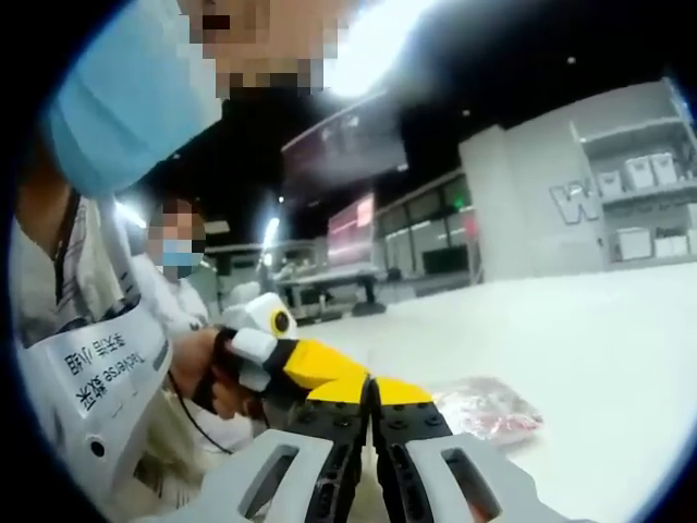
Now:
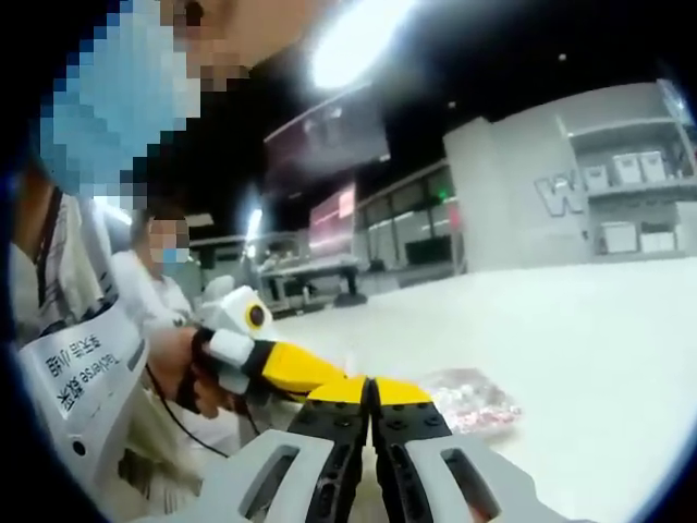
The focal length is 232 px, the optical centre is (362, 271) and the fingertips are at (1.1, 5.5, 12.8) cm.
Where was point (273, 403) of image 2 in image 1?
[294, 410]
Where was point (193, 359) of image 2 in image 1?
[213, 360]
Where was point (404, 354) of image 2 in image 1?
[424, 362]
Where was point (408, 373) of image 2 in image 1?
[429, 381]
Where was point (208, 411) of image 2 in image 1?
[224, 412]
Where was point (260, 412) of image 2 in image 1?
[280, 418]
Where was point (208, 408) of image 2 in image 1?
[224, 409]
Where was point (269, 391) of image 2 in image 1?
[290, 392]
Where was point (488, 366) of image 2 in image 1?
[508, 375]
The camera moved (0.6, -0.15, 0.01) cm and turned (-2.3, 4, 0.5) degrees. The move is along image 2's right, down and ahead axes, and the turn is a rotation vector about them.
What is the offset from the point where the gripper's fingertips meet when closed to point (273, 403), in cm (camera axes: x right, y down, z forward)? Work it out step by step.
Match in image 1: (294, 410)
Lens distortion: too large to triangulate
Depth ~ 14.4 cm
Right of the camera ~ -6.6 cm
Down from the camera ~ 9.9 cm
From the fingertips = (right, down, depth) - fingertips = (-6.6, 9.9, 14.4) - (1.1, 5.5, 12.8) = (-7.7, 4.4, 1.6) cm
Between the fingers? no
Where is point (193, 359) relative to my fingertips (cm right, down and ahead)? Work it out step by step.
Match in image 1: (213, 360)
Lens distortion: too large to triangulate
Depth ~ 13.6 cm
Right of the camera ~ -13.2 cm
Down from the camera ~ 6.9 cm
From the fingertips = (right, down, depth) - fingertips = (-13.2, 6.9, 13.6) - (1.1, 5.5, 12.8) = (-14.3, 1.4, 0.8) cm
Between the fingers? no
